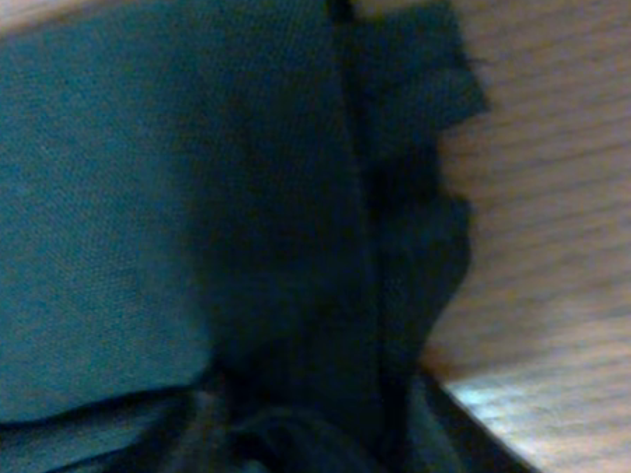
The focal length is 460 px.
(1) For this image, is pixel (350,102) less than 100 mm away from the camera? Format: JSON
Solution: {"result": true}
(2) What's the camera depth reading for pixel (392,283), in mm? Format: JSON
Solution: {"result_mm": 87}
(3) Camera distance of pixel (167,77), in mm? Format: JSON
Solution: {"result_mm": 80}
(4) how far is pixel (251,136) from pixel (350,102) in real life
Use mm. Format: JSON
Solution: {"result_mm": 18}
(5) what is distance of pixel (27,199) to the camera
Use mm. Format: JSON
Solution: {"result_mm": 89}
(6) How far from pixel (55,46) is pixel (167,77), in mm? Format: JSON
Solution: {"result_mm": 22}
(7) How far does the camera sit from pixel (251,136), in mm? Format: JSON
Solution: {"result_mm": 81}
